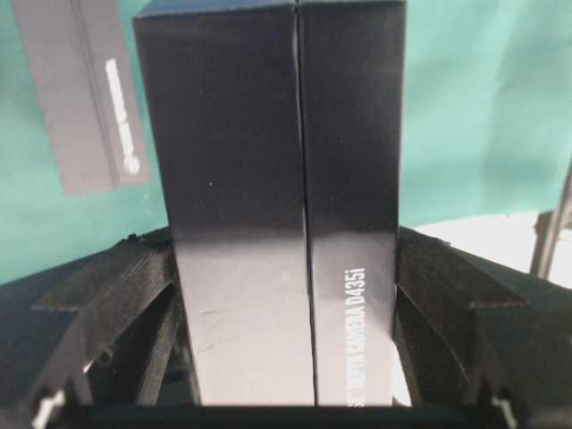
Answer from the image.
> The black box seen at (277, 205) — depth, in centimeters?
12.1
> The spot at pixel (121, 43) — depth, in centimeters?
32.4
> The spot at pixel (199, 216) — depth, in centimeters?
12.2
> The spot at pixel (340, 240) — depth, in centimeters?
12.6
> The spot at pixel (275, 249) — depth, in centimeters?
12.6
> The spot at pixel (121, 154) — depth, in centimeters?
35.5
